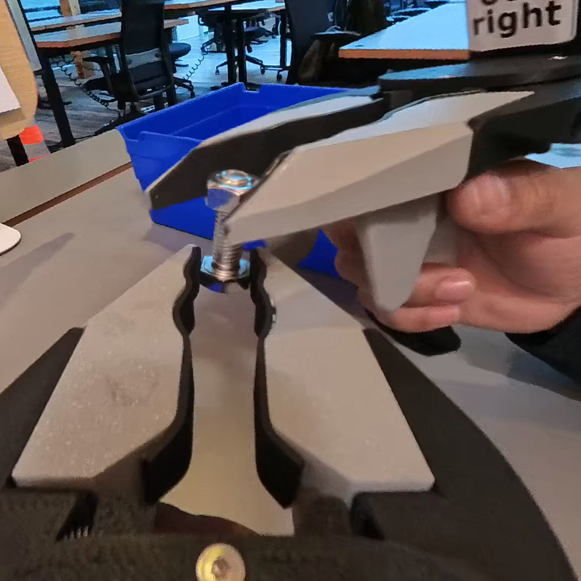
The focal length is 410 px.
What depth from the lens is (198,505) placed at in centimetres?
19.5

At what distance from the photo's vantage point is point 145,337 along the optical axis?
0.287 feet

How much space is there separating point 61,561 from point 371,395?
57mm

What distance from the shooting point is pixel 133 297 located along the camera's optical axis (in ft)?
0.326

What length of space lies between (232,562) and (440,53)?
1.754 meters

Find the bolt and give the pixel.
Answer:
(223, 212)

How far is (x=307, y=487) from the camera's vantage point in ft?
0.230

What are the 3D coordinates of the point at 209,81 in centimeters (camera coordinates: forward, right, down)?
(474.8, -101.8, -250.7)

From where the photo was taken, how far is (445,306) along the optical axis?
0.187 metres

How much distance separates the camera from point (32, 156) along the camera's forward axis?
1.605 m

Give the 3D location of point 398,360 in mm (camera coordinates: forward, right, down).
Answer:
(91, 21, 15)

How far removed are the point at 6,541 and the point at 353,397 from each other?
60 mm

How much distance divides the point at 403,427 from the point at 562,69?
130 mm

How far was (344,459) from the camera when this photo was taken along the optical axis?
0.227 ft

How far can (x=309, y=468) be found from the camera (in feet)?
0.224
